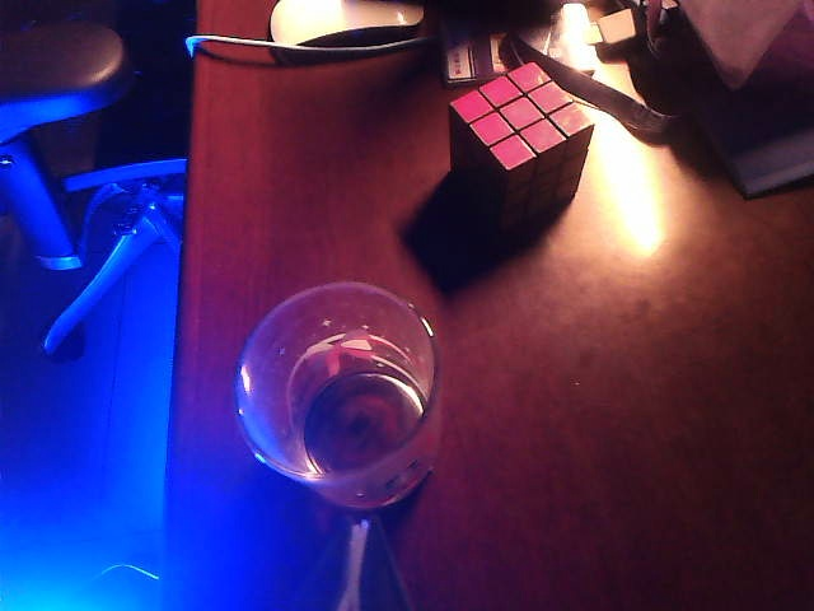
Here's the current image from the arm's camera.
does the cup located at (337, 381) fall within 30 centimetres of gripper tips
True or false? True
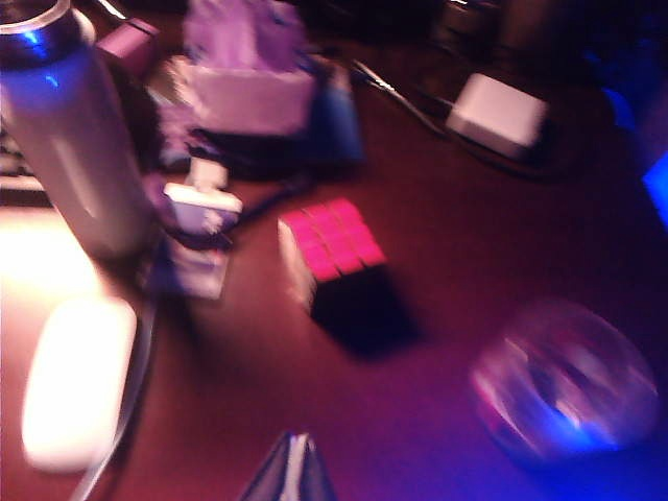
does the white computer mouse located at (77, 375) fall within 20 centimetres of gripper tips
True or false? False
